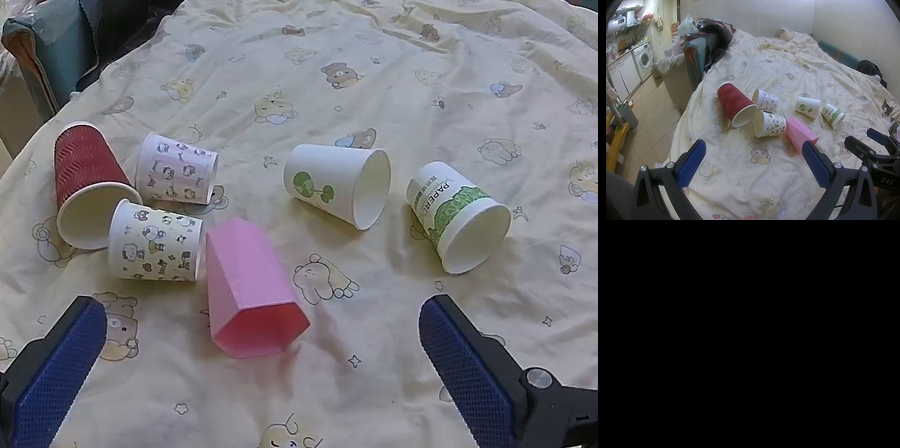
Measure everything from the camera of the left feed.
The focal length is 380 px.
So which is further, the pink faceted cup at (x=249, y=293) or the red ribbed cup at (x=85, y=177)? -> the red ribbed cup
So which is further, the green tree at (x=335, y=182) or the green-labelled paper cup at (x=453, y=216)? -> the green tree
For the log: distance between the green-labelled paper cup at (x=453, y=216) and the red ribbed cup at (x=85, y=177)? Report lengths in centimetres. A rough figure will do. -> Estimated: 32cm.
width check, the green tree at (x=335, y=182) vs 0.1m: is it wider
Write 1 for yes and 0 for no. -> 0
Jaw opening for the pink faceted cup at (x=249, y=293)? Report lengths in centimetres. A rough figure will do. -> My estimate is 6cm.
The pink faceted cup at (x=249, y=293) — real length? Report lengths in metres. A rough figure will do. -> I make the pink faceted cup at (x=249, y=293) about 0.11m.
